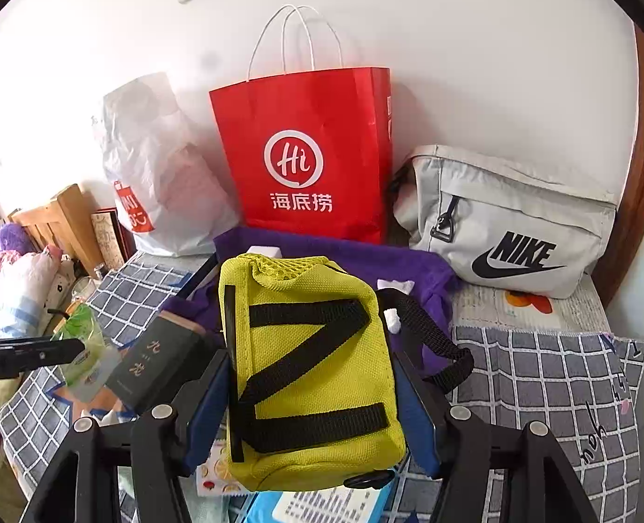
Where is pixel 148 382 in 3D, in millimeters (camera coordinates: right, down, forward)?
(-170, 116, 224)

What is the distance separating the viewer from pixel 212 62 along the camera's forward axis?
1.316ft

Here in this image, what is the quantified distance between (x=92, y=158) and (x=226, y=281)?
2.926 feet

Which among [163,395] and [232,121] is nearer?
[163,395]

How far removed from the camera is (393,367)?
10.2 centimetres

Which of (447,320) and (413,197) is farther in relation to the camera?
(413,197)

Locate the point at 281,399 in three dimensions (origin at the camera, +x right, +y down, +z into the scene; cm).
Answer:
(-1.4, 5.0, 9.4)

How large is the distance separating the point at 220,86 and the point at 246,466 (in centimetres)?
55.0

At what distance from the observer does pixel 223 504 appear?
176 mm

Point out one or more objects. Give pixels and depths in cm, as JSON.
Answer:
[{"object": "grey Nike bag", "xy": [511, 225], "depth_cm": 30.3}]

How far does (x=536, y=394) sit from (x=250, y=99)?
0.50 m

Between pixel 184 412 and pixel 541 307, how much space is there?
43.7cm

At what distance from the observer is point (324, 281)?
0.12 meters

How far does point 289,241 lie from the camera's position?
438mm

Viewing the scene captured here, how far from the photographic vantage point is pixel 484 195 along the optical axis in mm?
309

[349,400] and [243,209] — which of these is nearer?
[349,400]

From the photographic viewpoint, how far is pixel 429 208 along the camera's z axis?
1.204 feet

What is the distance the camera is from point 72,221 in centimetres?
67.7
